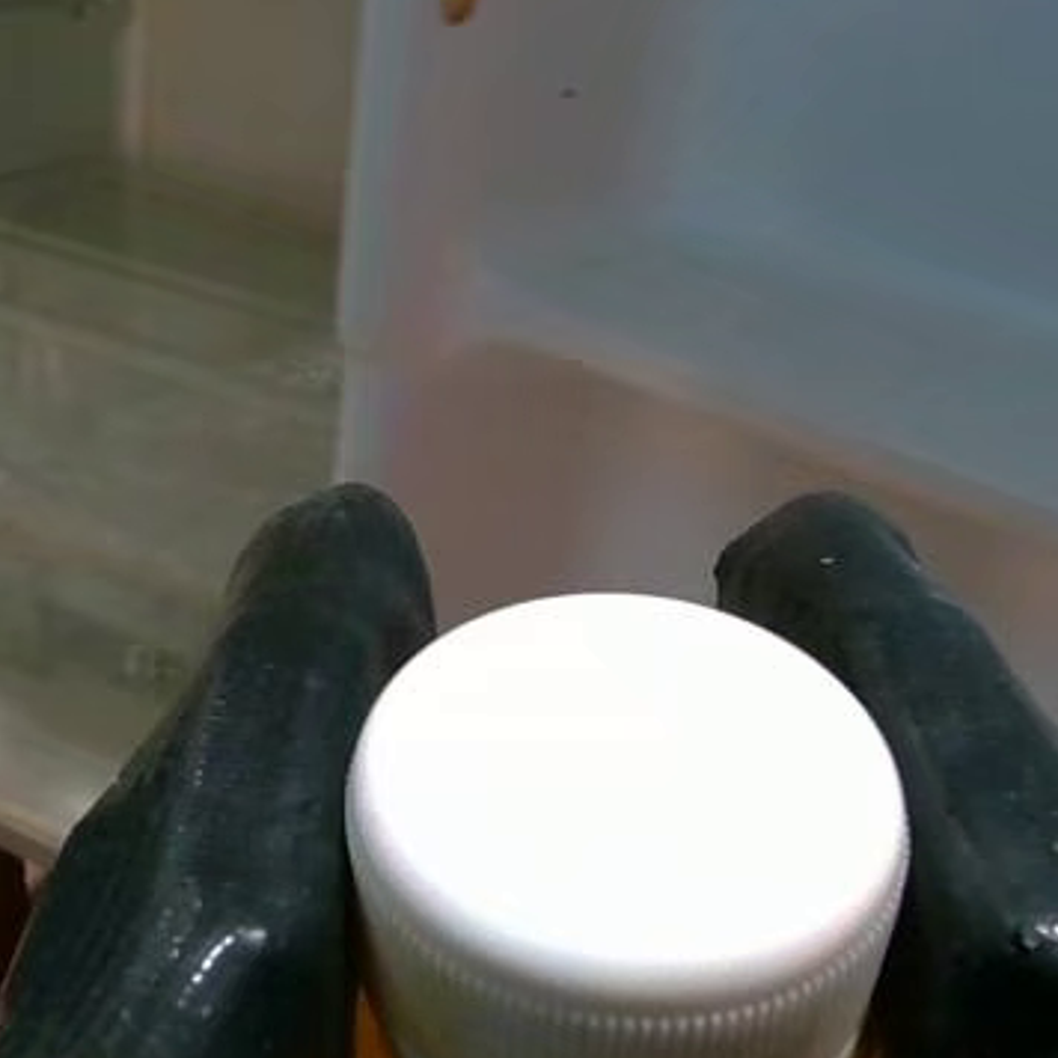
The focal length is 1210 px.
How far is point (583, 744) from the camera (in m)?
0.063
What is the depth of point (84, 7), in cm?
73.0
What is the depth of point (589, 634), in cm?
6.9
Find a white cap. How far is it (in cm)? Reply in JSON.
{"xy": [628, 845], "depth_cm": 5.8}
